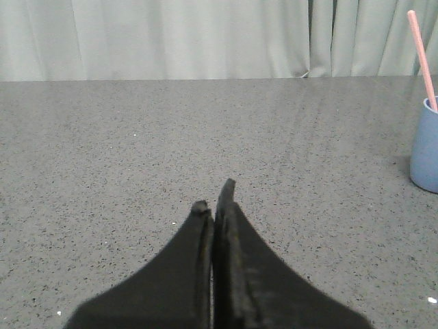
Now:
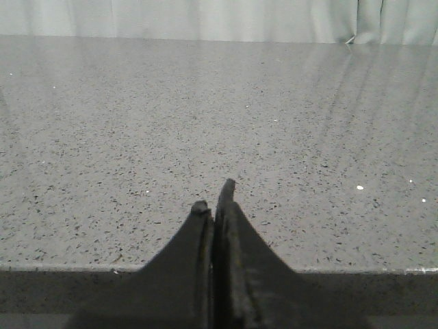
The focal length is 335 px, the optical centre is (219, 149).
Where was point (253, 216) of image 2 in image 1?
hidden
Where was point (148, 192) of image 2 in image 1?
hidden
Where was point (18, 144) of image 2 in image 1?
[10, 236]
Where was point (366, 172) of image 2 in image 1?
[305, 245]
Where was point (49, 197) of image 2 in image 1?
[46, 298]
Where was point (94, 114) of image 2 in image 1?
[74, 192]
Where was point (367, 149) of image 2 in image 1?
[308, 218]
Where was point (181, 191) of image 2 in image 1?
hidden
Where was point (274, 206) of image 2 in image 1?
hidden
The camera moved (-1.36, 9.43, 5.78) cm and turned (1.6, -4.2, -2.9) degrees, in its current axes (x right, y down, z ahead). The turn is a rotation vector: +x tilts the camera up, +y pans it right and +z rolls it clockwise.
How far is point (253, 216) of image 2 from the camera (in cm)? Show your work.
In image 1: hidden, so can't triangulate
Depth by eye ≈ 22.6 cm
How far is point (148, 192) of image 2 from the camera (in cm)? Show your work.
In image 1: hidden, so can't triangulate
Depth by eye ≈ 24.7 cm
